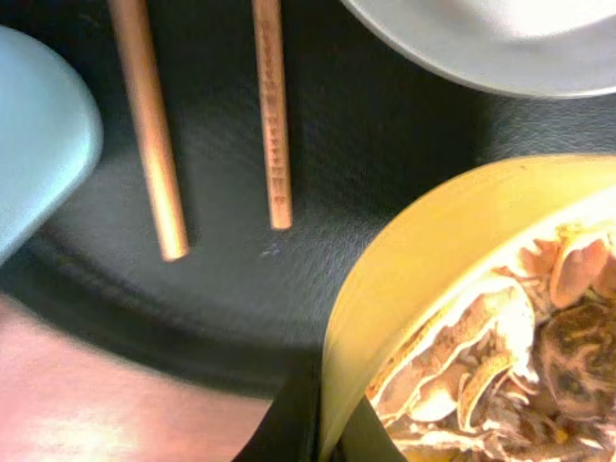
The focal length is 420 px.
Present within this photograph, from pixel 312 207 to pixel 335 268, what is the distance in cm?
2.9

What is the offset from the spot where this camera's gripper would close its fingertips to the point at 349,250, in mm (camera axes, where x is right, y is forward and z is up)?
(14, 77, 26)

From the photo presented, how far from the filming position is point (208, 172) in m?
0.16

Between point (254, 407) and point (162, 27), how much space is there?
18.2cm

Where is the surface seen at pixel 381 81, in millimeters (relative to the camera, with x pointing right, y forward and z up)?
(26, 142, 51)

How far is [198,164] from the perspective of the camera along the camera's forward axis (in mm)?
159

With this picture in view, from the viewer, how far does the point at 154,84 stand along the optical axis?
14.5 centimetres

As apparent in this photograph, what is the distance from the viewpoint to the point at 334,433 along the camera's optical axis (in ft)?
0.22

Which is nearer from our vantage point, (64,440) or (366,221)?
(366,221)

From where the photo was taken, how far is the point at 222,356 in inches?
7.60

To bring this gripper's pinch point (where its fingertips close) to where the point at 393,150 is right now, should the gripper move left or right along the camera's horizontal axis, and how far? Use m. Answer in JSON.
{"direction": "right", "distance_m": 0.029}

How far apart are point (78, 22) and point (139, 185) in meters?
0.06

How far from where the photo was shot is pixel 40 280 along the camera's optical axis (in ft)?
0.57

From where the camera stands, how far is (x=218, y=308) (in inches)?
7.36

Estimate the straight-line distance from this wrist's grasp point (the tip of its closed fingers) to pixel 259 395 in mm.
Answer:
104

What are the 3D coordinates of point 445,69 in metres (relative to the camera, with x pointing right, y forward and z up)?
(0.041, 0.122, 0.048)

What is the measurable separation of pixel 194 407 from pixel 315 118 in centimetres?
16.6

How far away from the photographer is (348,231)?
168 millimetres

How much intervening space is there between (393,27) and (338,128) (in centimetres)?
4.1

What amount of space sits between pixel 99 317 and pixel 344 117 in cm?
13.4

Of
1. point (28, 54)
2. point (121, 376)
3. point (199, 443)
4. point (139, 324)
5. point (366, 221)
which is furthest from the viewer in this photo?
point (199, 443)

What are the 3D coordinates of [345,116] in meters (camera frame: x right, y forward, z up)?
(0.014, 0.148, 0.041)

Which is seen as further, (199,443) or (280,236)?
(199,443)

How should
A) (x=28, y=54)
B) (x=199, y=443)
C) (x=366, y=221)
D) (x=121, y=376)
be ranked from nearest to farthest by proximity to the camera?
1. (x=28, y=54)
2. (x=366, y=221)
3. (x=121, y=376)
4. (x=199, y=443)

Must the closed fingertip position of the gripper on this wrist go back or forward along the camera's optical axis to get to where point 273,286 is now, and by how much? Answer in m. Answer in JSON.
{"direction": "forward", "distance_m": 0.086}

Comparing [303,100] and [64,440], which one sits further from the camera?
[64,440]

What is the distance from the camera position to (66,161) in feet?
0.42
